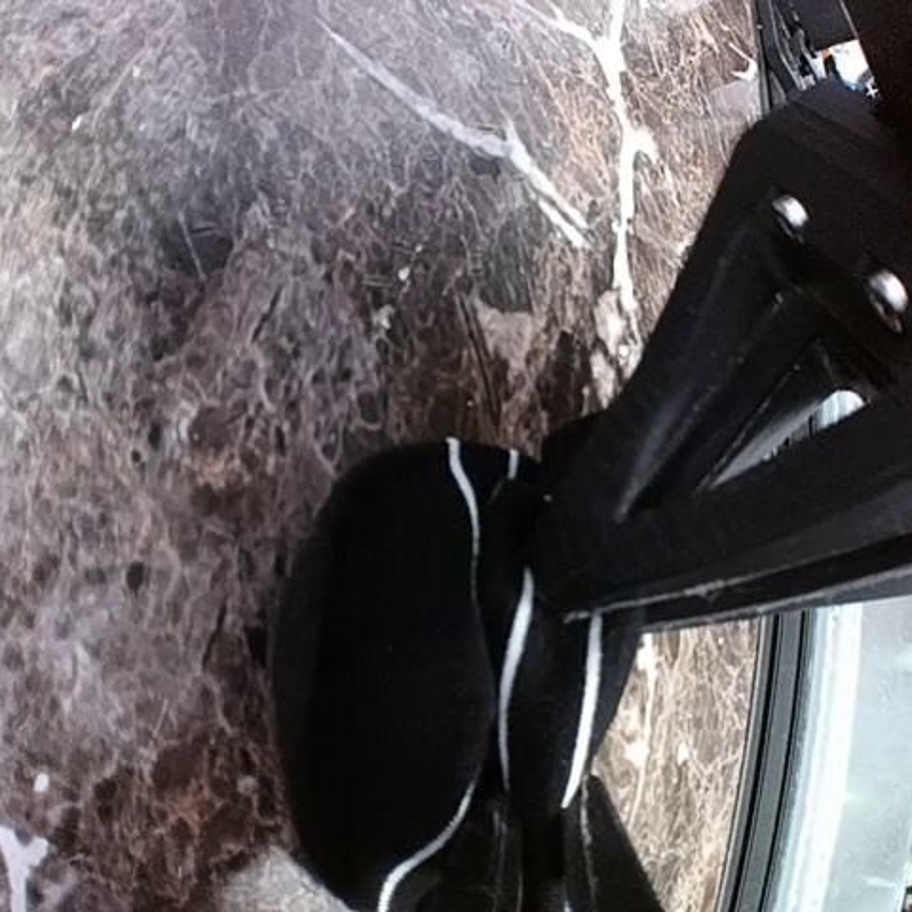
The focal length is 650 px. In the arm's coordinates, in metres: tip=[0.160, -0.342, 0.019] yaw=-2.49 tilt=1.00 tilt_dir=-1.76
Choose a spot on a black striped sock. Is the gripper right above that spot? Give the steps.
Black striped sock: at (392, 703)
Going straight down, the gripper lands at: (491, 784)
Error right in the picture ≈ -0.023 m
Error up in the picture ≈ 0.018 m
Picture right, in the arm's axes = (cos(yaw), sin(yaw)) = (cos(-2.49), sin(-2.49)) = (-0.795, -0.606)
Picture up, in the arm's axes = (-sin(yaw), cos(yaw)) = (0.606, -0.795)
Move = error right × picture right + error up × picture up = -0.023 × (-0.795, -0.606) + 0.018 × (0.606, -0.795) = (0.029, 0.000) m
New position = tip + move = (0.160, -0.342) + (0.029, 0.000) = (0.189, -0.342) m
Distance to move = √(0.029² + 0.000²) = 0.029 m
Lined up (within 0.02 m)? 0.029 ≥ 0.02, so no
